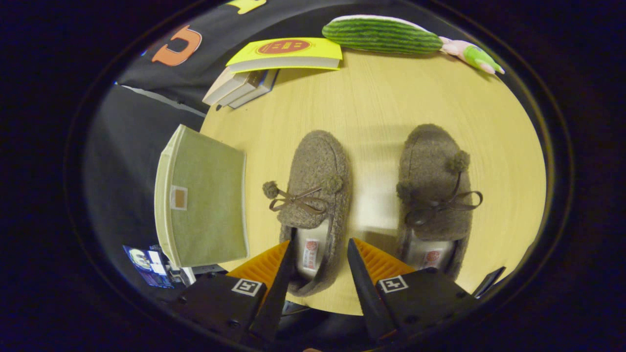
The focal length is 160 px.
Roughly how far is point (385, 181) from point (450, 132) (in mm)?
135

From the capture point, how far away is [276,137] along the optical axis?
314mm

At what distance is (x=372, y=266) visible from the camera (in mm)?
92

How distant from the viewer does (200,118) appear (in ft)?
2.499

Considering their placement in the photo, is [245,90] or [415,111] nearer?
[415,111]

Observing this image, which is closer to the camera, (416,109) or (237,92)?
(416,109)

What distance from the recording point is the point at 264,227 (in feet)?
0.933

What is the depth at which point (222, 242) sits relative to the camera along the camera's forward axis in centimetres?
24.3

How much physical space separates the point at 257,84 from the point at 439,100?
0.422 m

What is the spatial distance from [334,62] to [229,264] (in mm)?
620

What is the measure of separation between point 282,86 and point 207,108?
0.776 meters

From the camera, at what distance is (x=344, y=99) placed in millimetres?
257

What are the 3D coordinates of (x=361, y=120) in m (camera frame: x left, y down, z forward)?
(-0.069, -0.115, 0.234)

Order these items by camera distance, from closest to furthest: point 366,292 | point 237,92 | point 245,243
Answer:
point 366,292 < point 245,243 < point 237,92

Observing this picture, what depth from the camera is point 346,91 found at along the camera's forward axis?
25.9 cm

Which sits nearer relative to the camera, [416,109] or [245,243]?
[416,109]

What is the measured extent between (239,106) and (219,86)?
0.140 meters

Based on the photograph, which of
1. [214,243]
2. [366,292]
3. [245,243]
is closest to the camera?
[366,292]

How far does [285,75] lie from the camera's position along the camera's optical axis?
0.367 meters

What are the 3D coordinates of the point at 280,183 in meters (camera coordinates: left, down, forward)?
(0.067, 0.001, 0.283)

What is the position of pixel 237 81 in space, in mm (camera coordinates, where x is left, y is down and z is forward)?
(199, -287, 281)

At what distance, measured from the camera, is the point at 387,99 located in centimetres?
21.7

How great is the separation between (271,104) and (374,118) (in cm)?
27.0
